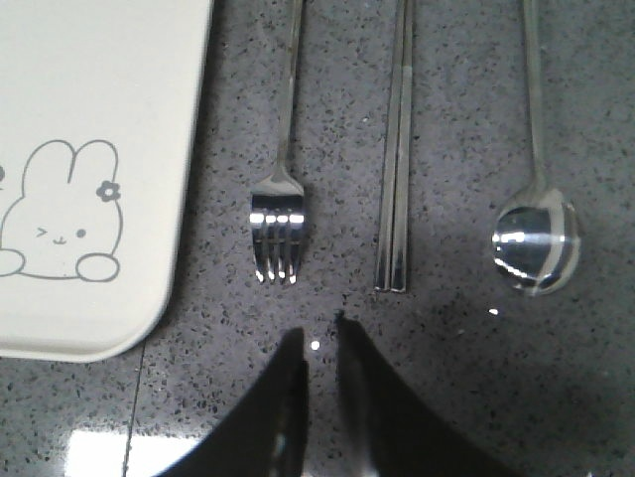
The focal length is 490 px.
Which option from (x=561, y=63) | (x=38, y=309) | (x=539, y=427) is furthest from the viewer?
(x=561, y=63)

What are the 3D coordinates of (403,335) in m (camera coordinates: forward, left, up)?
(0.213, -0.039, -0.047)

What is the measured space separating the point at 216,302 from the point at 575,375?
0.511 ft

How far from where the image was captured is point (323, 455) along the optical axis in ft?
0.660

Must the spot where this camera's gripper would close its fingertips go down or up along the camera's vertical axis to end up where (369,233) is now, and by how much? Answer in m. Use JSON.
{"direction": "up", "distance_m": 0.029}

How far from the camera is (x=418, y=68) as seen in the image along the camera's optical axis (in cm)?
25.0

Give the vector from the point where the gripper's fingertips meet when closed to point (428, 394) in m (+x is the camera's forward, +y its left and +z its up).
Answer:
(0.089, -0.044, -0.038)

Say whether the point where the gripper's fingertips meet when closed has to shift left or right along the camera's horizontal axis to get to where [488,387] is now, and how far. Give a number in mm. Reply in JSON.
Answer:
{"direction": "right", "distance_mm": 69}

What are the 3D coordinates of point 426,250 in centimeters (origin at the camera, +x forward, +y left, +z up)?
(22.3, -5.1, -1.1)

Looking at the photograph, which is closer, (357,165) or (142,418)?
(142,418)

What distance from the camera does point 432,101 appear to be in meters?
0.244

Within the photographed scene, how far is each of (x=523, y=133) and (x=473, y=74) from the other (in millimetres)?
39

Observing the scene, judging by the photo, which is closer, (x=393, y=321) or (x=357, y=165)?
(x=393, y=321)

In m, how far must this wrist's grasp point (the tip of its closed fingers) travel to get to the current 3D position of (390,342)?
0.102

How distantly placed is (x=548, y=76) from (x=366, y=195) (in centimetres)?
10.9

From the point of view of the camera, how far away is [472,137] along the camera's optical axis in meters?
0.237

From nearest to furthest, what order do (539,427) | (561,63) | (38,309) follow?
1. (539,427)
2. (38,309)
3. (561,63)

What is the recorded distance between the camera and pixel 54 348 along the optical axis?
212mm

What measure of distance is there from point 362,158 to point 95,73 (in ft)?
0.486

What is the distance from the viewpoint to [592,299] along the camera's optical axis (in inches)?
8.34

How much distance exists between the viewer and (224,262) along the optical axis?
0.227 metres

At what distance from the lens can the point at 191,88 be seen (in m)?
0.239

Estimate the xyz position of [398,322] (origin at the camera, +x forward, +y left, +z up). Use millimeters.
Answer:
(214, -37, -42)

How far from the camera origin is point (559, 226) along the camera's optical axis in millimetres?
220

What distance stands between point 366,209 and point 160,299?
0.330 feet

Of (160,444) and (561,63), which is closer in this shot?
(160,444)

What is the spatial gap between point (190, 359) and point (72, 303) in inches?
2.38
